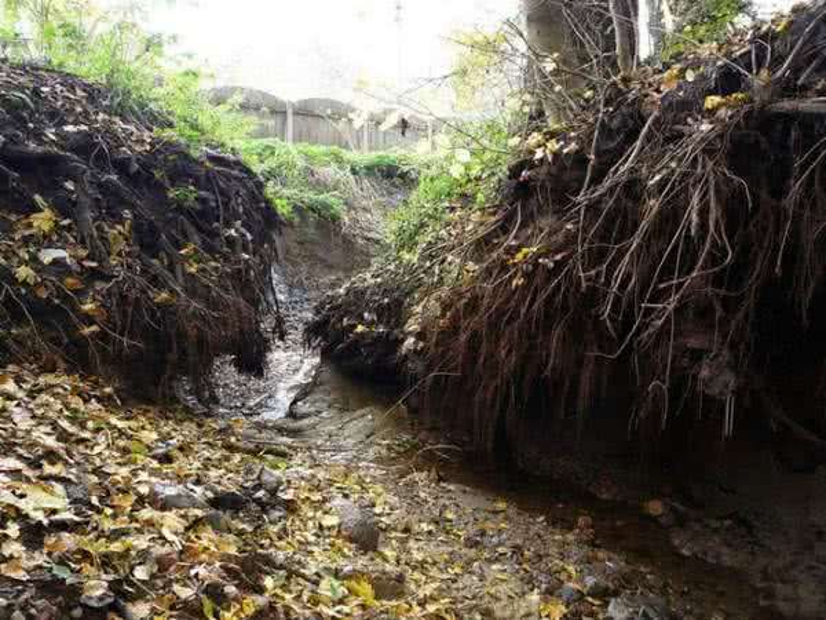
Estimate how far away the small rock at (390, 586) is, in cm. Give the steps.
Opposite edges: (372, 586), (406, 586)
Real span ≈ 15.6 cm
Apparent span = 406 − 372 = 34 px
Focal length ≈ 630 px
Depth = focal length × real span / apparent span = 630 × 15.6 / 34 = 289.1 cm
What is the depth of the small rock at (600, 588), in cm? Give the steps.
Opposite edges: (582, 582), (613, 592)
Real span ≈ 17.5 cm
Apparent span = √((613 − 582)² + (592 − 582)²) = 33 px
Depth = focal length × real span / apparent span = 630 × 17.5 / 33 = 334.1 cm
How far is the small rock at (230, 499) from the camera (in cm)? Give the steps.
Opposite edges: (208, 499), (248, 500)
Real span ≈ 19.6 cm
Apparent span = √((248 − 208)² + (500 − 499)²) = 40 px
Depth = focal length × real span / apparent span = 630 × 19.6 / 40 = 308.7 cm
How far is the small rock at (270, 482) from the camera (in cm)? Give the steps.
Opposite edges: (259, 473), (280, 488)
Real span ≈ 15.2 cm
Apparent span = √((280 − 259)² + (488 − 473)²) = 26 px
Depth = focal length × real span / apparent span = 630 × 15.2 / 26 = 368.3 cm
